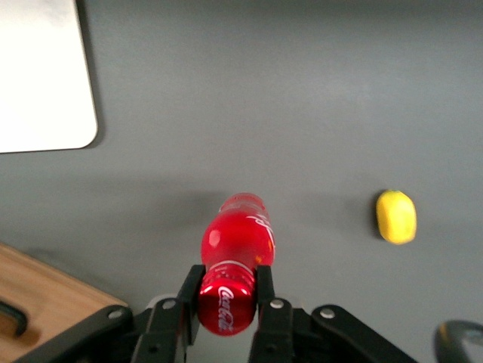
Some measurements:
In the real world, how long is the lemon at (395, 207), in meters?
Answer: It's about 0.079 m long.
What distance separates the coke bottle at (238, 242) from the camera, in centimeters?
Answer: The camera is 16.8 cm from the coke bottle at (238, 242).
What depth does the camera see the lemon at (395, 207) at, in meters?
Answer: Close to 0.411 m.
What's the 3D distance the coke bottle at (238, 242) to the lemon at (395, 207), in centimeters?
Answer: I get 32.5 cm.
